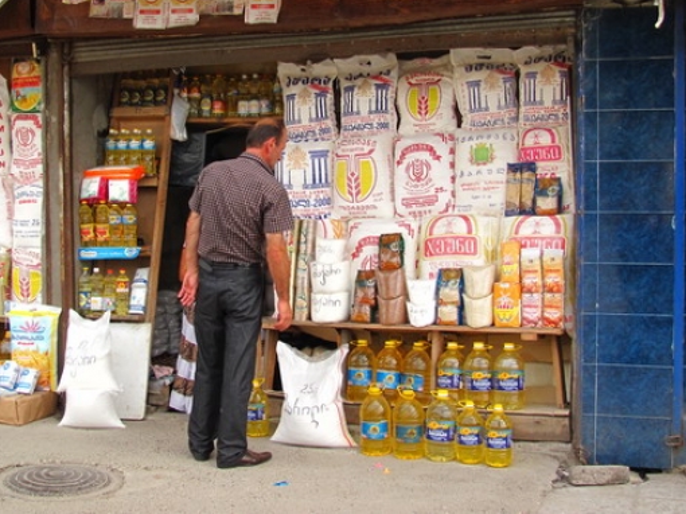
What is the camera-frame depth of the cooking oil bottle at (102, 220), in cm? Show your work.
Edge pixels: (102, 201), (102, 246)
Physical size across the line of sight ≈ 33.0 cm
Size in the image = 246 - 201 = 45 px
Focal length ≈ 910 px
Distance = focal length · physical size / size in the image = 910 · 33.0 / 45 = 667.3 cm
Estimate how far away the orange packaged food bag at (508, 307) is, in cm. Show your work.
Edge pixels: (506, 281), (506, 328)
Physical size across the line of sight ≈ 28.2 cm
Size in the image = 328 - 281 = 47 px
Distance = focal length · physical size / size in the image = 910 · 28.2 / 47 = 546.0 cm
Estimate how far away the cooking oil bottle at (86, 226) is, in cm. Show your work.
Edge pixels: (86, 201), (87, 246)
Physical size across the line of sight ≈ 33.2 cm
Size in the image = √((87 - 86)² + (246 - 201)²) = 45 px
Distance = focal length · physical size / size in the image = 910 · 33.2 / 45 = 671.4 cm
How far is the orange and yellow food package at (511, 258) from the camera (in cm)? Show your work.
Edge pixels: (510, 239), (509, 282)
Physical size across the line of sight ≈ 26.5 cm
Size in the image = √((510 - 509)² + (282 - 239)²) = 43 px
Distance = focal length · physical size / size in the image = 910 · 26.5 / 43 = 560.8 cm
